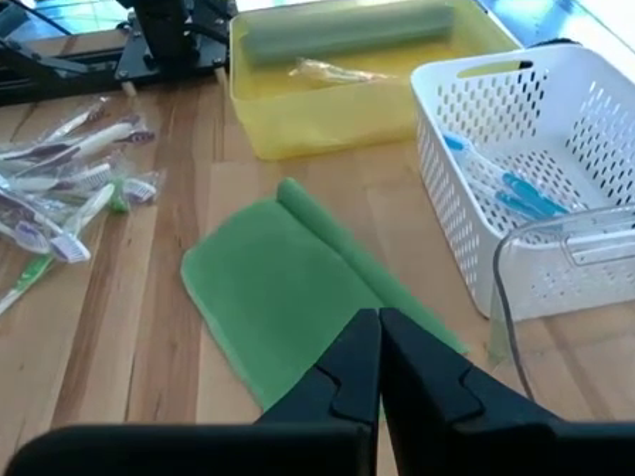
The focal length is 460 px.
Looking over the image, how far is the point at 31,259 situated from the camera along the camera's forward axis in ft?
1.219

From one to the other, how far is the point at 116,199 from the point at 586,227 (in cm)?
35.4

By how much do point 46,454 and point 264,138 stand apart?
0.383 m

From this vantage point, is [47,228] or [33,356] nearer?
[33,356]

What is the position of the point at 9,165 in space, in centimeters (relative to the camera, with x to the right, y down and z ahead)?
(-26.3, -6.2, 40.2)

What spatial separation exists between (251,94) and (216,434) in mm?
486

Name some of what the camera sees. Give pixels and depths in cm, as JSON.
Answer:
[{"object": "yellow bin", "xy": [346, 54], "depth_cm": 53.2}]

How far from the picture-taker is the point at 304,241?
334 mm

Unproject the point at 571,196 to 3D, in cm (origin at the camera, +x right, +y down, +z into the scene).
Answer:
(19.9, -3.3, 34.8)

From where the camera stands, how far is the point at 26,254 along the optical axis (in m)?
0.376

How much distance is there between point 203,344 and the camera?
0.990 ft

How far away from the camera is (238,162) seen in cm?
43.1

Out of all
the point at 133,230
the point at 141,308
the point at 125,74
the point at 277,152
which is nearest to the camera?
the point at 141,308

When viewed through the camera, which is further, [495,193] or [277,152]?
[277,152]

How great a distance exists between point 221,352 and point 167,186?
18.5 centimetres

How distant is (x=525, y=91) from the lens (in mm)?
368

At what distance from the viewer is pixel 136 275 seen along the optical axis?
1.145 ft

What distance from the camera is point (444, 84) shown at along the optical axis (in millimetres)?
357
